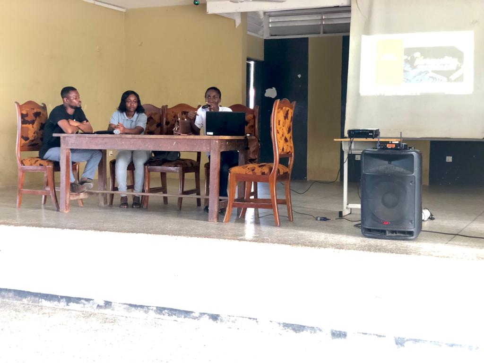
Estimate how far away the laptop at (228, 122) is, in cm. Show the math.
Edges: (205, 123), (246, 124)
Physical size ≈ 31.5 cm
Size in the image = √((246 - 205)² + (124 - 123)²) = 41 px
Focal length ≈ 560 px
Distance = focal length × physical size / size in the image = 560 × 31.5 / 41 = 430.2 cm
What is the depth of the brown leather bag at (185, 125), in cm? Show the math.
Edges: (183, 112), (183, 134)
Physical size ≈ 17.9 cm
Size in the image = 134 - 112 = 22 px
Distance = focal length × physical size / size in the image = 560 × 17.9 / 22 = 455.6 cm
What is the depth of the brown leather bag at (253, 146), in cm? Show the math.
Edges: (253, 135), (253, 160)
Physical size ≈ 20.9 cm
Size in the image = 160 - 135 = 25 px
Distance = focal length × physical size / size in the image = 560 × 20.9 / 25 = 468.2 cm
